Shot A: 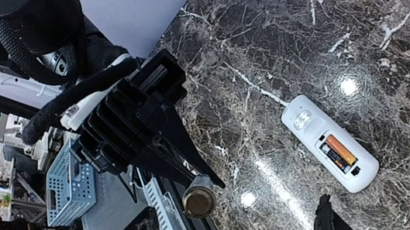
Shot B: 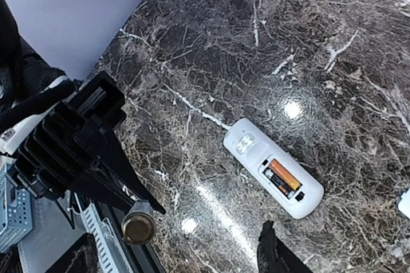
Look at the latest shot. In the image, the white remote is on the right.
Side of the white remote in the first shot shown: right.
